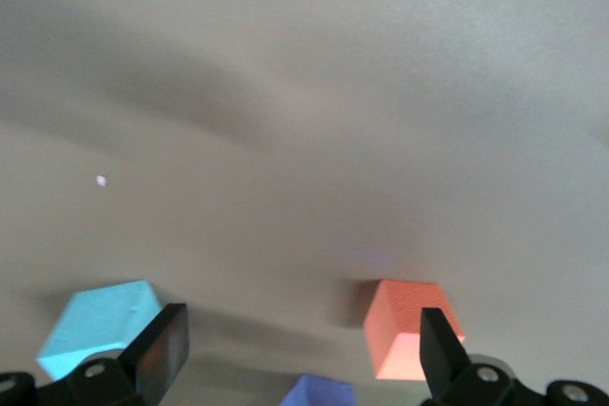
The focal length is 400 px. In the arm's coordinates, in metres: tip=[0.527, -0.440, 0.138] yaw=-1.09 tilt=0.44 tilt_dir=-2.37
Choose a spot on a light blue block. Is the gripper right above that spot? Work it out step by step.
Light blue block: at (100, 319)
Spot straight below the gripper: (287, 166)
Error right in the image ≈ -0.149 m
Error up in the image ≈ -0.100 m
Image right, in the arm's axes = (cos(yaw), sin(yaw)) = (cos(-1.09), sin(-1.09)) = (0.462, -0.887)
Image up, in the arm's axes = (-sin(yaw), cos(yaw)) = (0.887, 0.462)
Move = error right × image right + error up × image up = -0.149 × (0.462, -0.887) + (-0.100) × (0.887, 0.462) = (-0.158, 0.086) m
Goal = tip + move = (0.527, -0.440) + (-0.158, 0.086) = (0.369, -0.354) m
Distance to move = √((-0.158)² + 0.086²) = 0.180 m
Lined up (within 0.02 m)? 0.180 ≥ 0.02, so no
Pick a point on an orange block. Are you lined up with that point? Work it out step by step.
Orange block: at (393, 319)
Spot straight below the gripper: (287, 166)
Error right in the image ≈ 0.076 m
Error up in the image ≈ -0.127 m
Image right, in the arm's axes = (cos(yaw), sin(yaw)) = (cos(-1.09), sin(-1.09)) = (0.462, -0.887)
Image up, in the arm's axes = (-sin(yaw), cos(yaw)) = (0.887, 0.462)
Move = error right × image right + error up × image up = 0.076 × (0.462, -0.887) + (-0.127) × (0.887, 0.462) = (-0.078, -0.126) m
Goal = tip + move = (0.527, -0.440) + (-0.078, -0.126) = (0.449, -0.566) m
Distance to move = √((-0.078)² + (-0.126)²) = 0.148 m
Lined up (within 0.02 m)? 0.148 ≥ 0.02, so no
